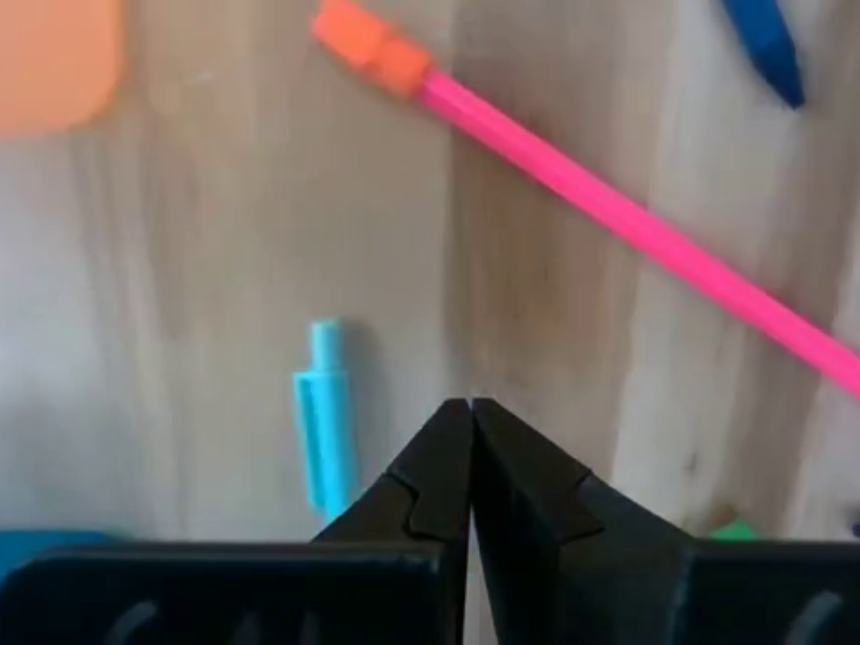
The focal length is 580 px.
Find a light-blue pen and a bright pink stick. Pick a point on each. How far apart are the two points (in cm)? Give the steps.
Light-blue pen: pixel (324, 414), depth ≈ 13.9 cm
Bright pink stick: pixel (650, 234), depth ≈ 12.3 cm
Offset across the image ≈ 8.2 cm
Depth offset = 13.9 - 12.3 = 1.6 cm
Straight-line distance = √(offset across the image² + depth offset²) = √(8.2² + 1.6²) = 8.4 cm
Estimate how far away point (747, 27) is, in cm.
11.2
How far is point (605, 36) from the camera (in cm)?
11.7
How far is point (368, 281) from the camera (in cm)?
13.4
